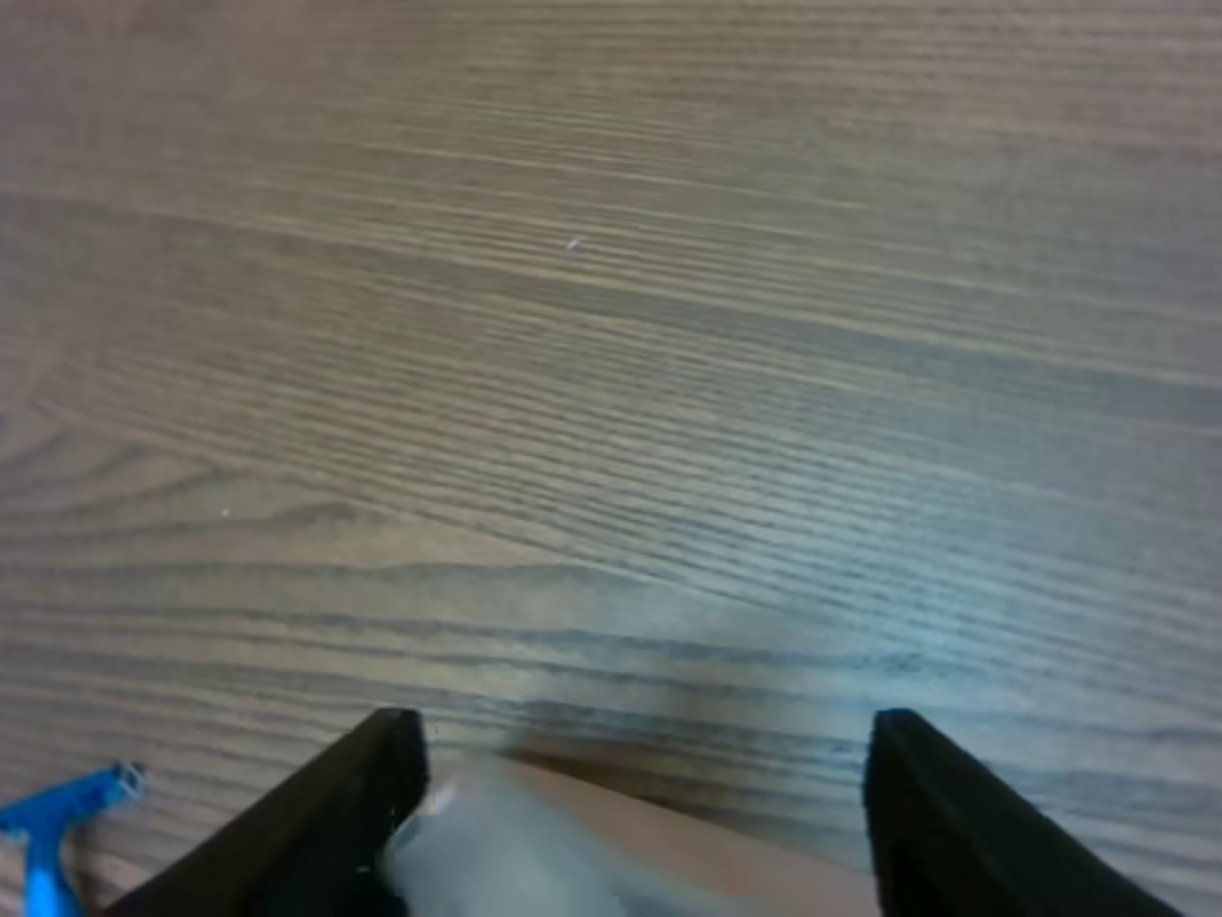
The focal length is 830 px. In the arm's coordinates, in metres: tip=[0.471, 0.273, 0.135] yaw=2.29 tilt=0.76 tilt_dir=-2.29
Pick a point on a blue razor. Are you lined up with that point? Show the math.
Blue razor: pixel (36, 818)
Spot straight below the gripper: (696, 745)
Gap right in the picture ≈ -0.188 m
Gap up in the picture ≈ -0.023 m
Picture right, in the arm's axes = (cos(yaw), sin(yaw)) = (cos(2.29), sin(2.29)) = (-0.659, 0.752)
Picture up, in the arm's axes = (-sin(yaw), cos(yaw)) = (-0.752, -0.659)
Move = gap right · picture right + gap up · picture up = -0.188 · (-0.659, 0.752) + (-0.023) · (-0.752, -0.659) = (0.141, -0.126) m
Target = tip + move = (0.471, 0.273) + (0.141, -0.126) = (0.612, 0.147) m
Length of the move = √(0.141² + (-0.126)²) = 0.189 m
Lined up (within 0.02 m)? 0.189 ≥ 0.02, so no
